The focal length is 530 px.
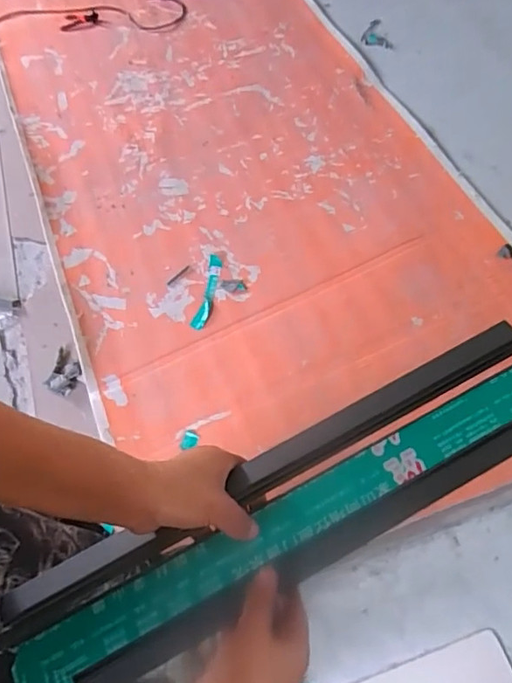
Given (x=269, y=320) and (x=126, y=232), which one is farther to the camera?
(x=126, y=232)

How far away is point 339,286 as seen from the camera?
1.569m

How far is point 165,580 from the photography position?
1.464 ft

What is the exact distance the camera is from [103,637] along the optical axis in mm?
433

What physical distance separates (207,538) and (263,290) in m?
1.173

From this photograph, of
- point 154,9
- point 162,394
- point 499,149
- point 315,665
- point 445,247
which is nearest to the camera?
point 315,665

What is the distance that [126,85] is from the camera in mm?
2134

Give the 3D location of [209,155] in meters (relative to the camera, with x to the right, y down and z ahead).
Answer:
(-0.166, -0.671, 1.888)

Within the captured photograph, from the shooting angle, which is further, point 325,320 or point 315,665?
point 325,320

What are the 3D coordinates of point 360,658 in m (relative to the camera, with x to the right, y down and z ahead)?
(0.229, 0.689, 1.159)

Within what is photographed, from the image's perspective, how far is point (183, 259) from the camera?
166.9cm

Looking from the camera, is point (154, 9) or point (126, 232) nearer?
point (126, 232)

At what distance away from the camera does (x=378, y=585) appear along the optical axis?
1.212 meters

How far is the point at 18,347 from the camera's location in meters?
1.589

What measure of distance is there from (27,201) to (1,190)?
0.175 meters

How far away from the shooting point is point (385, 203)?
1697 millimetres

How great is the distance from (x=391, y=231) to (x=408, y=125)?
50.2cm

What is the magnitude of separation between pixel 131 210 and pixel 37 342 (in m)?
0.538

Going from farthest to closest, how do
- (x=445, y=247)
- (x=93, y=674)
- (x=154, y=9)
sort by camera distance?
(x=154, y=9), (x=445, y=247), (x=93, y=674)

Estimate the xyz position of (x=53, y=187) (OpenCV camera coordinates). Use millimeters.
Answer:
(-715, -550, 1882)

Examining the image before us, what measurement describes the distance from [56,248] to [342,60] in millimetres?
1320

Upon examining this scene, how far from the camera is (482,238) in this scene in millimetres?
1590

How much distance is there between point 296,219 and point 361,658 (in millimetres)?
1235
